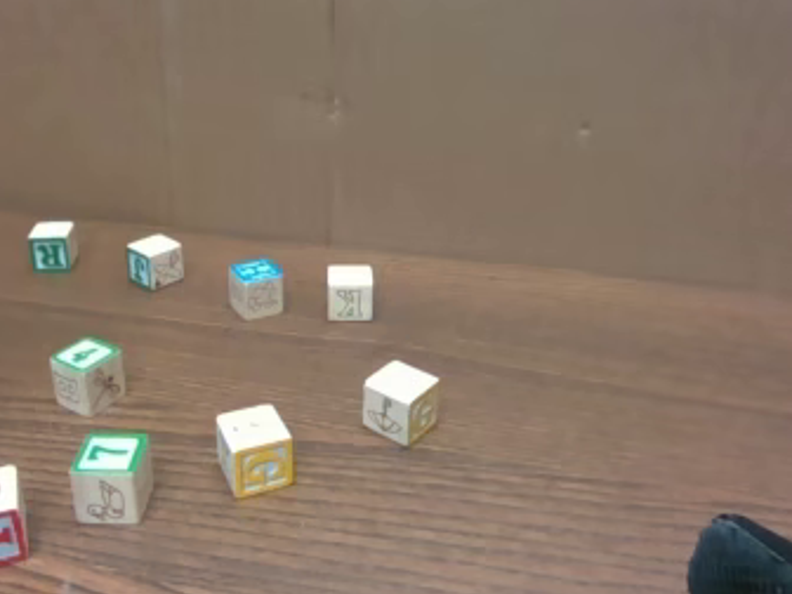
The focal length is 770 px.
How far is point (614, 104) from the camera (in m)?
0.548
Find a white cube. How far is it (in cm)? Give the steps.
Pixel: (399, 411)
Edge pixels: (400, 364), (400, 444)
Span in pixels = 444 - 364 = 80 px
Actual span ~ 4.3 cm
Depth = focal length * actual span / span in pixels = 770 * 4.3 / 80 = 41.4 cm
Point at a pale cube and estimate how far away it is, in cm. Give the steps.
Pixel: (111, 465)
Edge pixels: (111, 432), (111, 522)
Span in pixels = 522 - 432 = 90 px
Actual span ~ 4.1 cm
Depth = focal length * actual span / span in pixels = 770 * 4.1 / 90 = 35.1 cm
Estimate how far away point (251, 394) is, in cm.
45.2
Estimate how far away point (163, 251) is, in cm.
56.8
